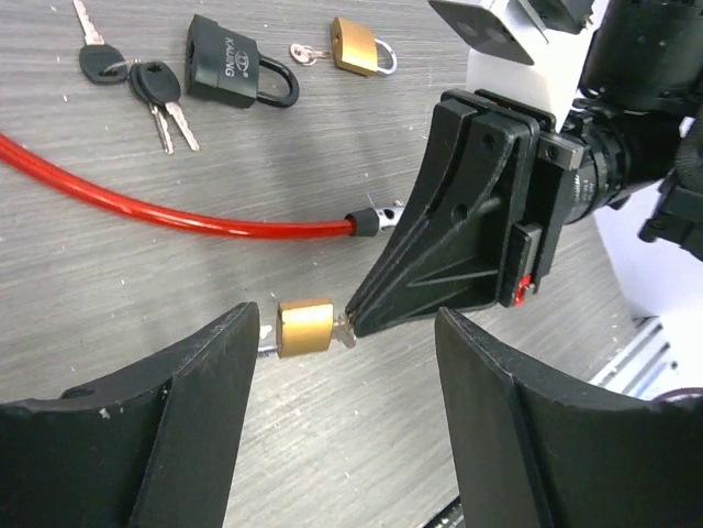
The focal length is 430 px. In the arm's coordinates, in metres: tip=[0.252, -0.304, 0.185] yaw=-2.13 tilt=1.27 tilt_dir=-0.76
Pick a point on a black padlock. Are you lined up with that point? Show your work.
Black padlock: at (223, 59)
Going straight down, the gripper lands at: (209, 358)
Gap right in the image ≈ -0.023 m, ignoring height (the point only appears right of the landing spot because of the viewpoint)
Gap up in the image ≈ 0.206 m
Image right, in the arm's axes = (cos(yaw), sin(yaw)) = (cos(-2.13), sin(-2.13)) = (-0.531, -0.848)
Image up, in the arm's axes = (-sin(yaw), cos(yaw)) = (0.848, -0.531)
Move = gap right × image right + gap up × image up = -0.023 × (-0.531, -0.848) + 0.206 × (0.848, -0.531) = (0.187, -0.090) m
Target = tip + move = (0.252, -0.304) + (0.187, -0.090) = (0.439, -0.394) m
Length of the move = √(0.187² + (-0.090)²) = 0.208 m
Lined up (within 0.02 m)? 0.208 ≥ 0.02, so no
